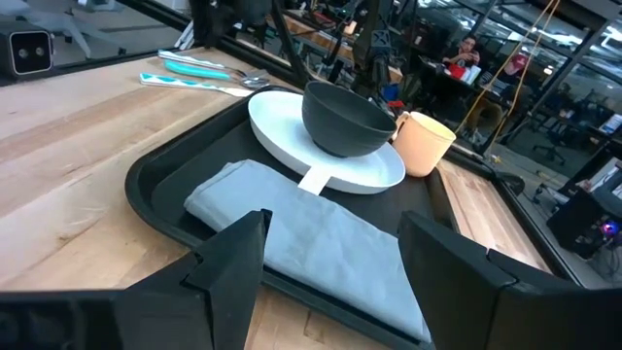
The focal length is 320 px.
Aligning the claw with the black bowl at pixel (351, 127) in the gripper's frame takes 4.2 centimetres right and 3.3 centimetres down.
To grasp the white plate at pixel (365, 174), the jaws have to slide right.
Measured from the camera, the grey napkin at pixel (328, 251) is 30.9 centimetres away.
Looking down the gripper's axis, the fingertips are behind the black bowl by 31.1 centimetres.
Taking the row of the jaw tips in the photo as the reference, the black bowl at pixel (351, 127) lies above it.
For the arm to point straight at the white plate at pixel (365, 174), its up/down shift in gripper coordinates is 10.5 centimetres down.
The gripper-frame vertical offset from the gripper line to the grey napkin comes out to 12.4 centimetres down.
